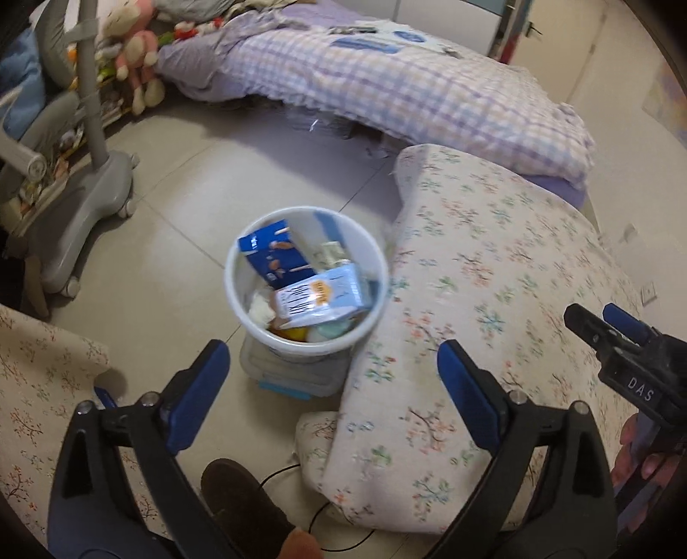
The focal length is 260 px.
- sensor-to-pixel (487,325) distance: 0.26 meters.
- more distant: pixel (501,210) or pixel (388,282): Pixel (501,210).
- depth at pixel (293,320): 0.30 meters.
- pixel (253,428) vs pixel (382,405) farther: Pixel (253,428).
- 3D dist pixel (501,210) to pixel (388,282): 0.25 meters.
